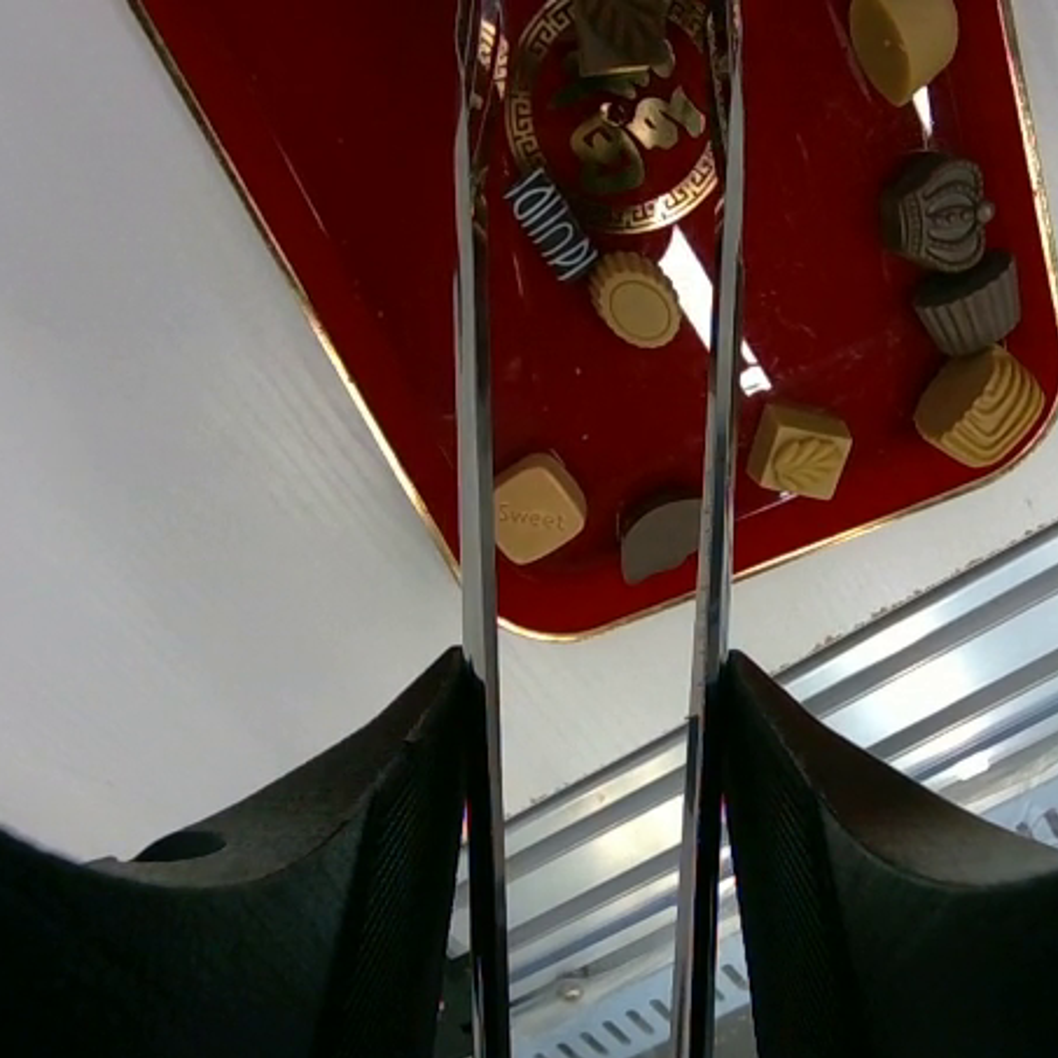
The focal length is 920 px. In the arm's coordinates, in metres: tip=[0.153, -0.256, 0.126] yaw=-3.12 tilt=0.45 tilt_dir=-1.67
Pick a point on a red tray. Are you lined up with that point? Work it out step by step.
Red tray: at (323, 99)
Going straight down, the gripper lands at: (572, 456)
Offset right in the image ≈ -0.057 m
Offset up in the image ≈ 0.088 m
Image right, in the arm's axes = (cos(yaw), sin(yaw)) = (cos(-3.12), sin(-3.12)) = (-1.000, -0.022)
Image up, in the arm's axes = (-sin(yaw), cos(yaw)) = (0.022, -1.000)
Move = offset right × image right + offset up × image up = -0.057 × (-1.000, -0.022) + 0.088 × (0.022, -1.000) = (0.059, -0.087) m
Goal = tip + move = (0.153, -0.256) + (0.059, -0.087) = (0.212, -0.343) m
Distance to move = √(0.059² + (-0.087)²) = 0.105 m
Lined up (within 0.02 m)? 0.105 ≥ 0.02, so no
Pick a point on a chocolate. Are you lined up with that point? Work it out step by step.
Chocolate: at (968, 309)
Going straight down, the gripper lands at: (572, 456)
Offset right in the image ≈ 0.096 m
Offset up in the image ≈ 0.043 m
Image right, in the arm's axes = (cos(yaw), sin(yaw)) = (cos(-3.12), sin(-3.12)) = (-1.000, -0.022)
Image up, in the arm's axes = (-sin(yaw), cos(yaw)) = (0.022, -1.000)
Move = offset right × image right + offset up × image up = 0.096 × (-1.000, -0.022) + 0.043 × (0.022, -1.000) = (-0.095, -0.045) m
Goal = tip + move = (0.153, -0.256) + (-0.095, -0.045) = (0.058, -0.301) m
Distance to move = √((-0.095)² + (-0.045)²) = 0.105 m
Lined up (within 0.02 m)? 0.105 ≥ 0.02, so no
